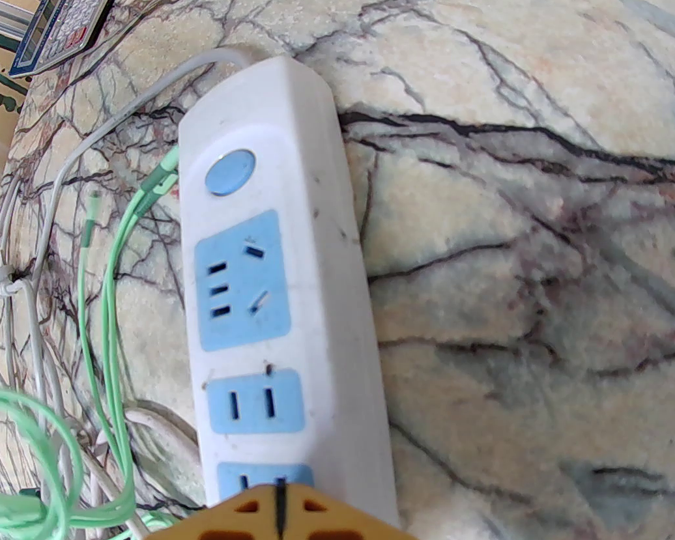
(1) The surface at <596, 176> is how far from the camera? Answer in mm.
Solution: ~95 mm
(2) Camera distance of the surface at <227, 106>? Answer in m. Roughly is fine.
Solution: ~0.13 m
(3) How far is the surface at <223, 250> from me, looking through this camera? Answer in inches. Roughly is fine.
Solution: ~5 in
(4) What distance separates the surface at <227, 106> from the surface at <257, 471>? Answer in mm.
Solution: ~108 mm
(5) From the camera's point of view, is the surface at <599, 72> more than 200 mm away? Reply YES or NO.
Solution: NO
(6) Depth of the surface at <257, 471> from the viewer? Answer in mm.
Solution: ~103 mm
